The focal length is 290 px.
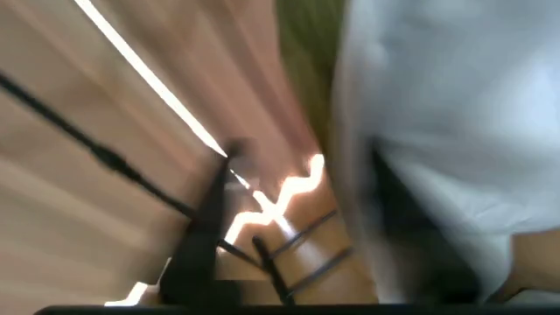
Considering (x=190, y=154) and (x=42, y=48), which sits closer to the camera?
(x=42, y=48)

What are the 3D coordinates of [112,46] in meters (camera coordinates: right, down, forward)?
(-0.333, -0.222, 0.568)

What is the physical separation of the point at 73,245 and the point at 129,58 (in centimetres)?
63.0

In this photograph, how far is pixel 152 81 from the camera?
647mm

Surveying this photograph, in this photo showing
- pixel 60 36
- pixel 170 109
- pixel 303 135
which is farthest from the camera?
pixel 303 135

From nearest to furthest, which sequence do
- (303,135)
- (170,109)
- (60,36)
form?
(60,36)
(170,109)
(303,135)

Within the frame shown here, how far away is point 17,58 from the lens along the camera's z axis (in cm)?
52.0

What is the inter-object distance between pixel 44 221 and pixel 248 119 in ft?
2.047

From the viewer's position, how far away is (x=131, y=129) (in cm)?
69.7

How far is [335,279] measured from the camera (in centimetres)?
94.6

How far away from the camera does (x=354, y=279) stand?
92.7cm

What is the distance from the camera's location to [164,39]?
23.65 inches

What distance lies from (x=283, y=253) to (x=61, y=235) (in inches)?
27.69

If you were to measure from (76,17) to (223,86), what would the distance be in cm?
32.3

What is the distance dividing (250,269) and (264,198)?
0.269m

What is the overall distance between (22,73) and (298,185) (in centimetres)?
87.2

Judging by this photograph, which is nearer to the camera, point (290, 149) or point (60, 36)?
point (60, 36)

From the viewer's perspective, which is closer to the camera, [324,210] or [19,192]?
[19,192]

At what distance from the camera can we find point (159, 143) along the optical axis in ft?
2.464

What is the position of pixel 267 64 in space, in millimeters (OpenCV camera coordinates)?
(-29, -248, 759)

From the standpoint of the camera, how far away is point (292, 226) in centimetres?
109.3

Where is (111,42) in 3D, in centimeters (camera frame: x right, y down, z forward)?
(-33.2, -22.9, 56.2)

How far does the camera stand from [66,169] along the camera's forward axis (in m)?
0.695
